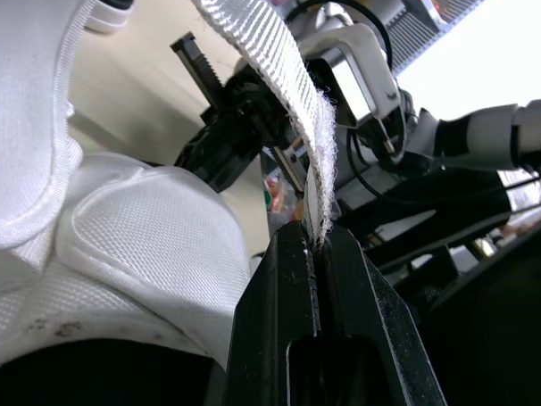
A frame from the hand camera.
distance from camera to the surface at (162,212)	11 cm.
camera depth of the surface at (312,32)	20 cm.
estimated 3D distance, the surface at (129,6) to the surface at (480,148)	34 cm.
